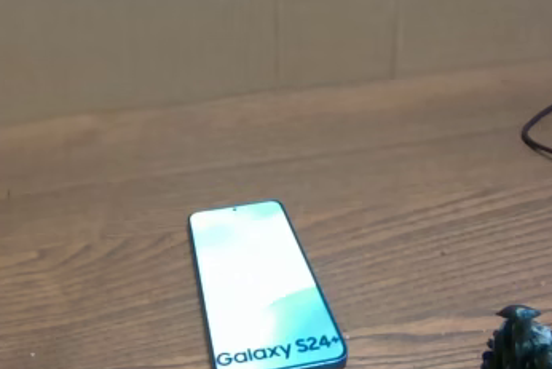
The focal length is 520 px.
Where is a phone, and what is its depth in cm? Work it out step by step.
Location: (270, 323)
Endpoints: (203, 302), (316, 283)
Span in pixels = √((316 - 203)² + (302 - 283)²) = 115 px
Actual span ≈ 7.3 cm
Distance from the camera = focal length · actual span / span in pixels = 520 · 7.3 / 115 = 33.0 cm
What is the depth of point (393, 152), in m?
0.481
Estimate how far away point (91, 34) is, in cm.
56.6
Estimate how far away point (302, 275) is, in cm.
33.8
